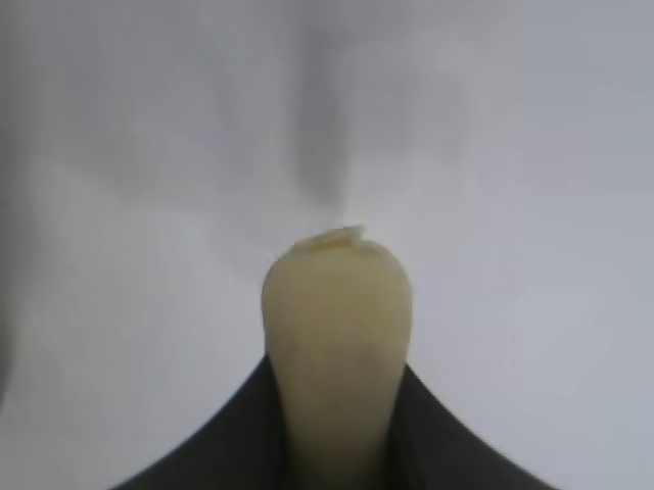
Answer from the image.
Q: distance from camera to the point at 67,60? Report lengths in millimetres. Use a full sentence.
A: Seen from the camera, the point at 67,60 lies at a depth of 165 millimetres.
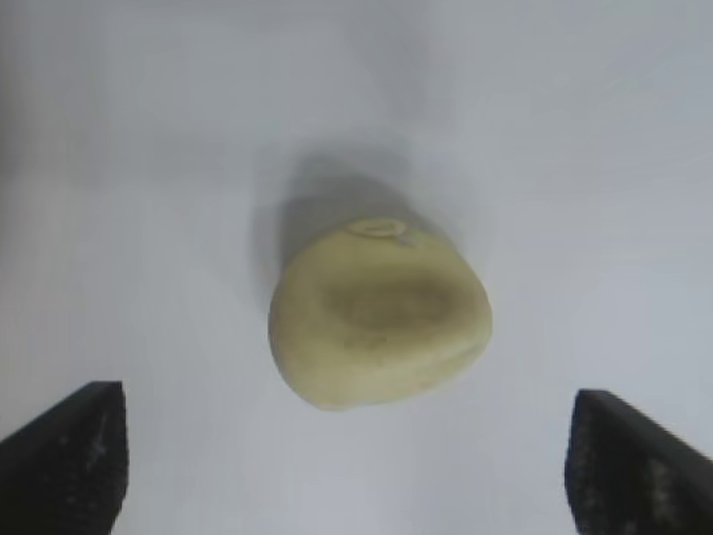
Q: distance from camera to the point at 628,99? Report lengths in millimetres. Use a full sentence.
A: Seen from the camera, the point at 628,99 lies at a depth of 203 millimetres.
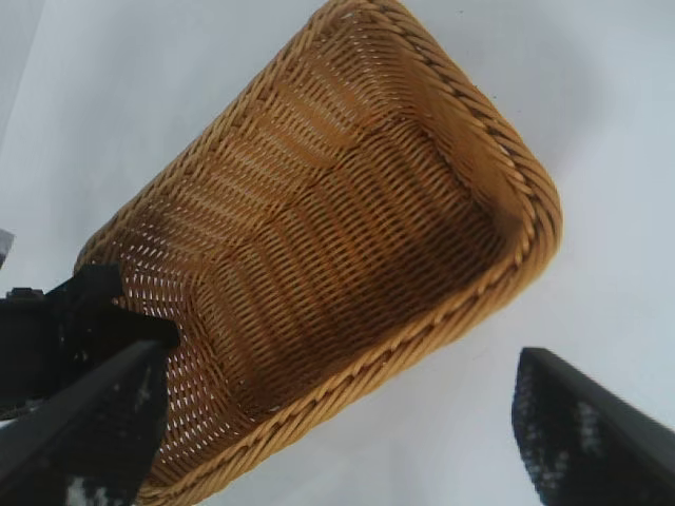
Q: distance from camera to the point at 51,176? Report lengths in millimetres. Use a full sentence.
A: Seen from the camera, the point at 51,176 lies at a depth of 574 millimetres.
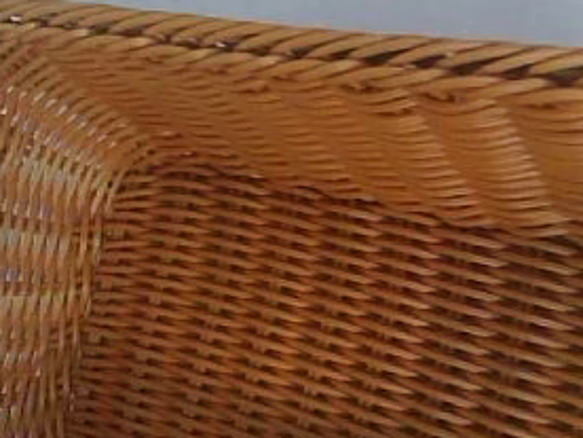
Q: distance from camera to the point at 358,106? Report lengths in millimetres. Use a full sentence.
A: Seen from the camera, the point at 358,106 lies at a depth of 287 millimetres.
